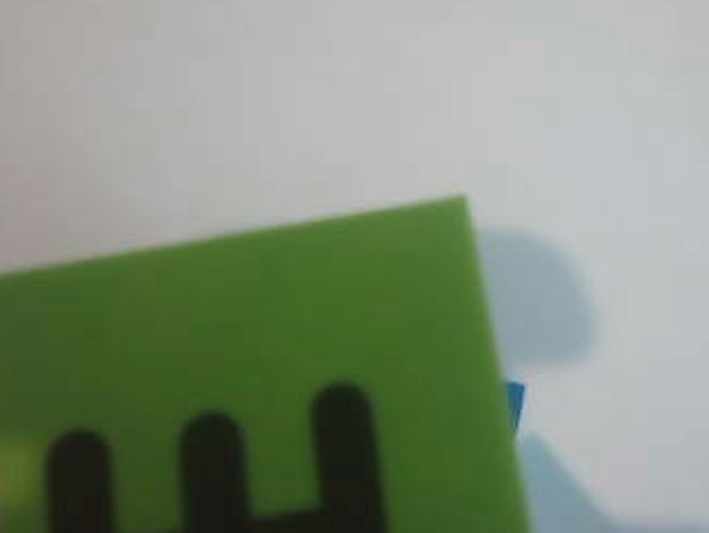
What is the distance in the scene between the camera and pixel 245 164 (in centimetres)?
21.1

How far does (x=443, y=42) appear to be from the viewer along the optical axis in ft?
0.706

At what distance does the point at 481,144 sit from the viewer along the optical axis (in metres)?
0.210

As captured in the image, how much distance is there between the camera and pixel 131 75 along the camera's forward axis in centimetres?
21.6

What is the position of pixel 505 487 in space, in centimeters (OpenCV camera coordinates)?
(1.4, 2.1, 9.5)

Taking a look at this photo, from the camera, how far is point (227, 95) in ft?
0.704

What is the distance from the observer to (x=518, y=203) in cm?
20.7

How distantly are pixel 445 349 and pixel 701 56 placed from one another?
14.3cm

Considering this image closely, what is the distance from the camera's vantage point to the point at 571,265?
0.203 m

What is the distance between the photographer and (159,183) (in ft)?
0.691

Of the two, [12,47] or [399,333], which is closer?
[399,333]

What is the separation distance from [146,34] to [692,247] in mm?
125

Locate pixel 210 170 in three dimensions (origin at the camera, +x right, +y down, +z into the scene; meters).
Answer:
(-0.030, -0.020, 0.211)

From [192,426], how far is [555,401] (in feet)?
0.377

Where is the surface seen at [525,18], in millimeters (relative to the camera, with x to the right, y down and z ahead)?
(38, -55, 216)

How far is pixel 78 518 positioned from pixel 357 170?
0.409 ft

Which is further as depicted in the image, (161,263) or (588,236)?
(588,236)

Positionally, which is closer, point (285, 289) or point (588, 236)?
point (285, 289)

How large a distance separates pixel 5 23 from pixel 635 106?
0.138 metres

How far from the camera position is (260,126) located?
21.3 centimetres
